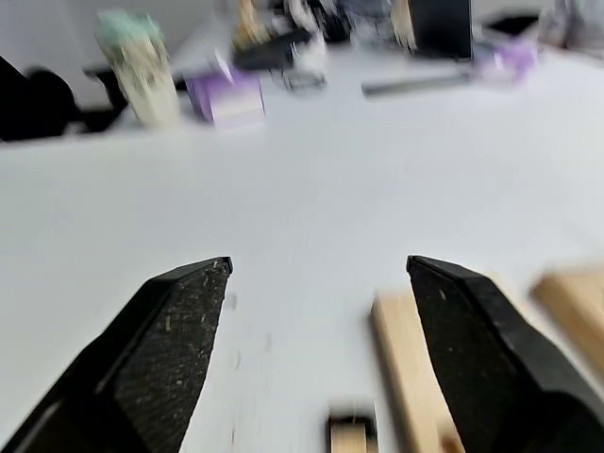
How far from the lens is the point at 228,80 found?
0.463m

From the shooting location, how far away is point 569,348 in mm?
188

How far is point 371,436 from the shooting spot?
155 millimetres

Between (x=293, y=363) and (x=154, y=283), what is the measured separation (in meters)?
0.140

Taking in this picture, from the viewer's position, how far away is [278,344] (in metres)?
0.200

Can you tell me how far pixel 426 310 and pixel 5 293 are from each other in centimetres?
32.4

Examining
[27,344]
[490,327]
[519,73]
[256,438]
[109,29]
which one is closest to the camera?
[490,327]

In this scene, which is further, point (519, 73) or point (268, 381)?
point (519, 73)

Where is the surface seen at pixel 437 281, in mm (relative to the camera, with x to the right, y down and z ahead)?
(34, 10, 78)

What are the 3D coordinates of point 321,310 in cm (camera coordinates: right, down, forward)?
(0.7, 5.0, 21.8)

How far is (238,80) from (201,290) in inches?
19.21

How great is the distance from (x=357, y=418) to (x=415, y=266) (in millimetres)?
115

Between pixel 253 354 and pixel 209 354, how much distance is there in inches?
4.74

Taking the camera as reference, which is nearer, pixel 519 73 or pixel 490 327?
pixel 490 327

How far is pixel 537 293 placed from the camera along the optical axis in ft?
0.708

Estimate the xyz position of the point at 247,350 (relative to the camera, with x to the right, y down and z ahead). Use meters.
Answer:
(-0.045, 0.072, 0.197)

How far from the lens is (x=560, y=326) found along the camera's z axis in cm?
19.7

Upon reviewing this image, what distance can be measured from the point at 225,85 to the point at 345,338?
0.443 metres

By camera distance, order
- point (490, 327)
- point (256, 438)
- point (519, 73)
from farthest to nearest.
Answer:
point (519, 73)
point (256, 438)
point (490, 327)

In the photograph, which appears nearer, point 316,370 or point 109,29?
point 316,370

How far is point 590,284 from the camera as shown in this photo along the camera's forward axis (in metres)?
0.201

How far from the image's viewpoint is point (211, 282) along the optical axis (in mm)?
87

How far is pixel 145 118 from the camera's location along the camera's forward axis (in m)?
0.457
